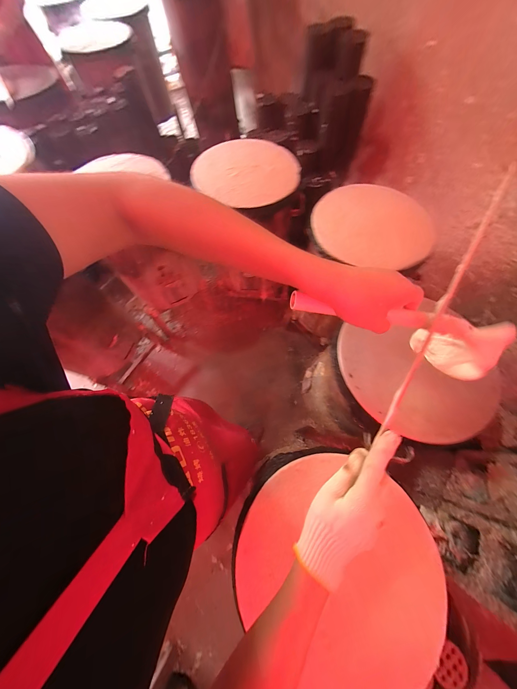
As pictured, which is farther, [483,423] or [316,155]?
[316,155]

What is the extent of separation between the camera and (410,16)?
2.759 ft

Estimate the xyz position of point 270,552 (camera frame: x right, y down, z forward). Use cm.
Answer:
(2.4, 39.3, 42.5)

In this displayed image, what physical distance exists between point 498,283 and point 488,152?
0.498 m

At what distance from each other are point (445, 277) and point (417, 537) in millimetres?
1159

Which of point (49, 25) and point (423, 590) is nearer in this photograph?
point (423, 590)

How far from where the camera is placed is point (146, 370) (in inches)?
53.72

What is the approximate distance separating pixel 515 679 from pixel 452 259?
1476mm

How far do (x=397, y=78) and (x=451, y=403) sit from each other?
133.4cm

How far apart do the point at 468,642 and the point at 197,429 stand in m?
1.016

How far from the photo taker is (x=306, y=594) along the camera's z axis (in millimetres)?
237

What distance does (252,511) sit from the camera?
45.3 cm

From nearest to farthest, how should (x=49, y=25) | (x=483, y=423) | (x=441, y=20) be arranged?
(x=483, y=423) < (x=441, y=20) < (x=49, y=25)

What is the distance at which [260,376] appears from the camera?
139.4 cm

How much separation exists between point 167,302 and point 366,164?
1306 millimetres

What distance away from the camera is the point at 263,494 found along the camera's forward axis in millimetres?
462

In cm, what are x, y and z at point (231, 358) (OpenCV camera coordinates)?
(-17.5, 9.1, 143.9)

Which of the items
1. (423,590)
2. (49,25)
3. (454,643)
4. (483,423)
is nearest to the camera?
(423,590)

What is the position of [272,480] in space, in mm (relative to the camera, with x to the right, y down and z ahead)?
(30, 284, 472)

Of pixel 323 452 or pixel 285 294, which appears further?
pixel 285 294

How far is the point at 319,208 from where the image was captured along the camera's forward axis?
2.469ft

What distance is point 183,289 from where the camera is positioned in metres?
1.074

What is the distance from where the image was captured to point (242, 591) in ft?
1.313
